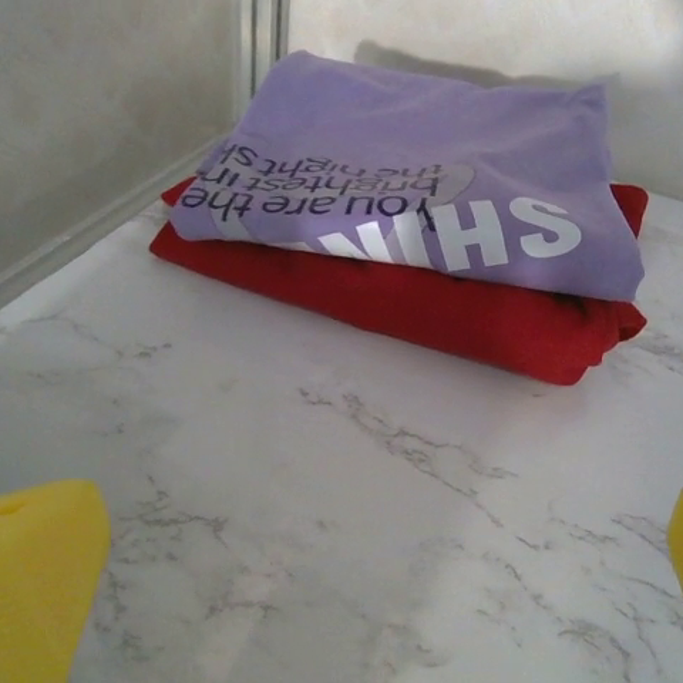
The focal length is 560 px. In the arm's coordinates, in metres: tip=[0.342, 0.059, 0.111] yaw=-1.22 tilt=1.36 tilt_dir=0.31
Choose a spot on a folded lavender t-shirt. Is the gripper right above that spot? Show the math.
Folded lavender t-shirt: pixel (414, 158)
Spot straight below the gripper: below the image
Gap right in the image ≈ 0.019 m
Gap up in the image ≈ 0.229 m
Image right, in the arm's axes = (cos(yaw), sin(yaw)) = (cos(-1.22), sin(-1.22)) = (0.344, -0.939)
Image up, in the arm's axes = (-sin(yaw), cos(yaw)) = (0.939, 0.344)
Move = gap right × image right + gap up × image up = 0.019 × (0.344, -0.939) + 0.229 × (0.939, 0.344) = (0.222, 0.061) m
New position = tip + move = (0.342, 0.059) + (0.222, 0.061) = (0.564, 0.120) m
Distance to move = √(0.222² + 0.061²) = 0.230 m
Lined up (within 0.02 m)? 0.230 ≥ 0.02, so no
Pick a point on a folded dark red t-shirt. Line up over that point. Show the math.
Folded dark red t-shirt: pixel (471, 305)
Spot straight below the gripper: below the image
Gap right in the image ≈ 0.048 m
Gap up in the image ≈ 0.145 m
Image right, in the arm's axes = (cos(yaw), sin(yaw)) = (cos(-1.22), sin(-1.22)) = (0.344, -0.939)
Image up, in the arm's axes = (-sin(yaw), cos(yaw)) = (0.939, 0.344)
Move = gap right × image right + gap up × image up = 0.048 × (0.344, -0.939) + 0.145 × (0.939, 0.344) = (0.153, 0.005) m
New position = tip + move = (0.342, 0.059) + (0.153, 0.005) = (0.495, 0.064) m
Distance to move = √(0.153² + 0.005²) = 0.153 m
Lined up to begin with (within 0.02 m)? 0.153 ≥ 0.02, so no
